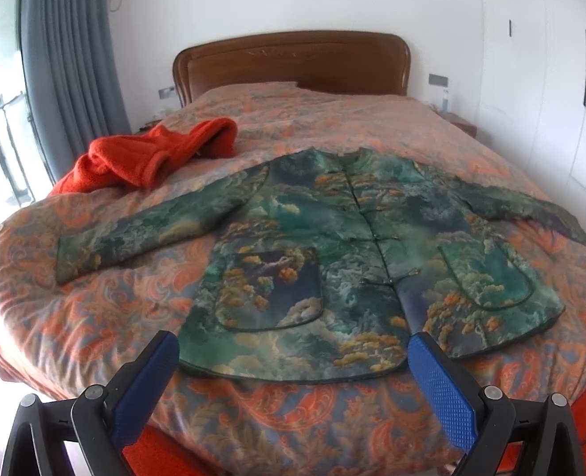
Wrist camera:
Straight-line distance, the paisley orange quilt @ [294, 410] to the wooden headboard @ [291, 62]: 208.6 centimetres.
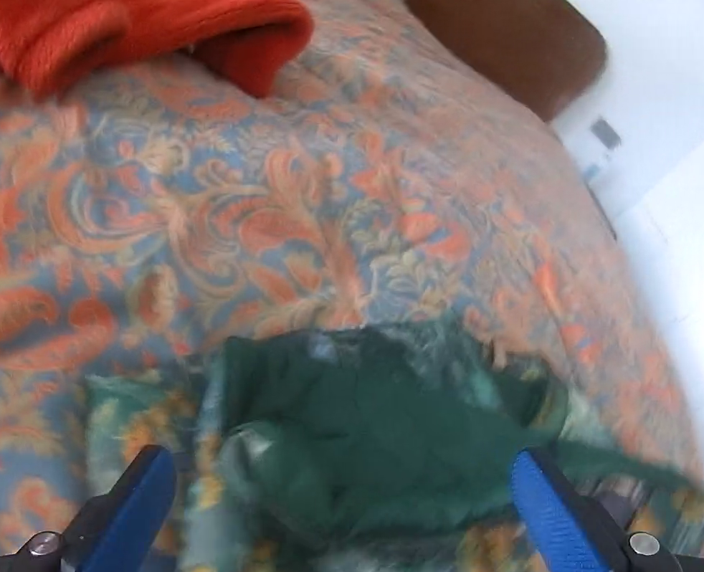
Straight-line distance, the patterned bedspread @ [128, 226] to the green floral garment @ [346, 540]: 25.2 centimetres.
